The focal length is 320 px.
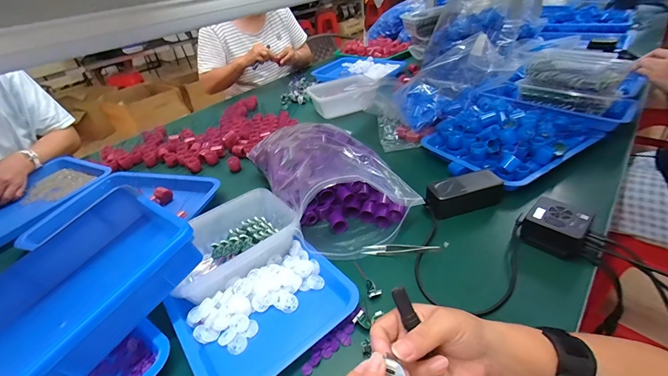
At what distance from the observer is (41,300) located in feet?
1.590

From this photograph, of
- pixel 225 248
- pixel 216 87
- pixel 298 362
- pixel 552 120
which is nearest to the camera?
pixel 298 362

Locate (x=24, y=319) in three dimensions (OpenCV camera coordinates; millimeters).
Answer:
(-446, 189, 463)

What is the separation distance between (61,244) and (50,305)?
0.099 metres

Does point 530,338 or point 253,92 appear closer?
point 530,338

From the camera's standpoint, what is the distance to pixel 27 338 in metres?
0.437

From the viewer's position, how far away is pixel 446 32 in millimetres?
986

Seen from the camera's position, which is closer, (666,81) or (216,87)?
(666,81)

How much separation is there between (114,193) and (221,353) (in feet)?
1.068

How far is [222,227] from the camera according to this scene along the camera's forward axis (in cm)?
57.8

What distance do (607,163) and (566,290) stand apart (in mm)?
396

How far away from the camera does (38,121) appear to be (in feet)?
3.129

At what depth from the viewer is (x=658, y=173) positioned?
0.827m

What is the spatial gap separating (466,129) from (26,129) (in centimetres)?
121.3

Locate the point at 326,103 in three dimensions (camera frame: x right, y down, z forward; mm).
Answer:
(-22, -268, 1019)

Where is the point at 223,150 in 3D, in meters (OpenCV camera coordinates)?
(-0.306, -0.105, 0.892)

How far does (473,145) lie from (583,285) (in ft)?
1.081

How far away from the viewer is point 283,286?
0.484m

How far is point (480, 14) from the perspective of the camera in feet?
3.273

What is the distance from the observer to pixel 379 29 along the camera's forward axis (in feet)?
5.753

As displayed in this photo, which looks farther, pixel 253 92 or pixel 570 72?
pixel 253 92

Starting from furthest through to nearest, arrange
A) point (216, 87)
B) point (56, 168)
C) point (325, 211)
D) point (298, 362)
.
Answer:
point (216, 87) → point (56, 168) → point (325, 211) → point (298, 362)

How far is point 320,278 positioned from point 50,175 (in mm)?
893
